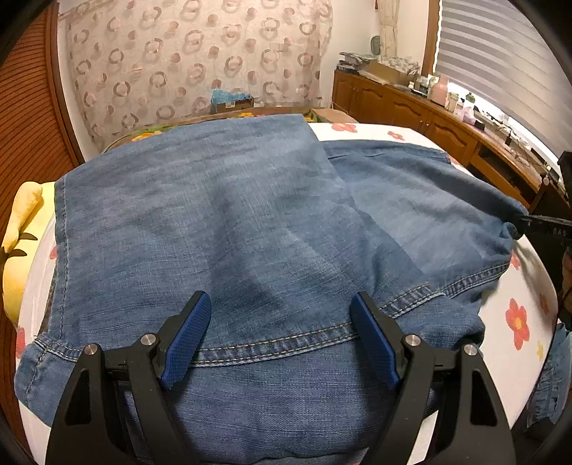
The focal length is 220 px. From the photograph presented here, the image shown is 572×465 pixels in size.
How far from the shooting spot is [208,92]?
4.792ft

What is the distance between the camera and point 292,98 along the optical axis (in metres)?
1.70

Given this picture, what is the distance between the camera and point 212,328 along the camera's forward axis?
3.86 inches

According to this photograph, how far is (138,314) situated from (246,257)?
0.07m

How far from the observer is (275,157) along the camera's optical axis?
16.5cm

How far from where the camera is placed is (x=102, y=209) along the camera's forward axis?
0.13 meters

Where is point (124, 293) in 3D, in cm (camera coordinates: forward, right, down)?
(10.4, -9.1, 3.2)

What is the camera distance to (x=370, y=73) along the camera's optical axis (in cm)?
132.3

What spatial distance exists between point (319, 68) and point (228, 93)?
2.772 feet

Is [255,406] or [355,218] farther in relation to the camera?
[355,218]

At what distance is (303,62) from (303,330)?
210.0cm

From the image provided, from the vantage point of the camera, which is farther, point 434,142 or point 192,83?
point 192,83

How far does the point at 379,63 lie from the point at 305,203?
191.1cm

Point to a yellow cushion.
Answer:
(25,229)

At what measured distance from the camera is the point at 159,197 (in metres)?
0.14

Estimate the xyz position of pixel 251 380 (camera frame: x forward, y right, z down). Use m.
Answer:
(0.081, -0.012, 0.061)

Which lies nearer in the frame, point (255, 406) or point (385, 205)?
point (255, 406)

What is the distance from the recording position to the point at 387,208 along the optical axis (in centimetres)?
18.3
